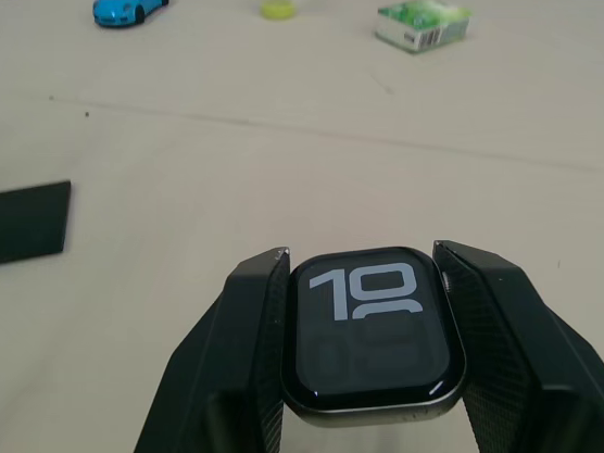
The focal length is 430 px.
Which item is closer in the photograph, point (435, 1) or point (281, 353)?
point (281, 353)

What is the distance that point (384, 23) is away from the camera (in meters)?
0.387

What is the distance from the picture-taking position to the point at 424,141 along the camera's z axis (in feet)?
0.897

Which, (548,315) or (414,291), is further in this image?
(414,291)

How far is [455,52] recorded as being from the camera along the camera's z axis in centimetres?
37.8

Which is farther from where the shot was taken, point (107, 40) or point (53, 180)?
point (107, 40)

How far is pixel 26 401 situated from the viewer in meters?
0.155

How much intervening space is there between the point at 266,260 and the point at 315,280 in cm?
1.2

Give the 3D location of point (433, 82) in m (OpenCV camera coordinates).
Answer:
(0.106, -0.116, 0.337)

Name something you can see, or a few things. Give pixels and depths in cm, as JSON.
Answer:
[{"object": "watch", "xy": [368, 332], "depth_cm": 8.1}]

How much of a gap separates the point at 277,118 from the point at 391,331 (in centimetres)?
23.3

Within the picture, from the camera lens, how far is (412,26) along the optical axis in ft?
1.210

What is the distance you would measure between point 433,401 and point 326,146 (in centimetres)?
21.3

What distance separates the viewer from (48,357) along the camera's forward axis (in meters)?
0.167

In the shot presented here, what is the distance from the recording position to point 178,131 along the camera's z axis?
280 mm

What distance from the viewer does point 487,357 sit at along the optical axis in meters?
0.070

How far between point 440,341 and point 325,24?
1.350 feet

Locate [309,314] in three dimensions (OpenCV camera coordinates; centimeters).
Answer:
(0.1, 1.8, 8.7)
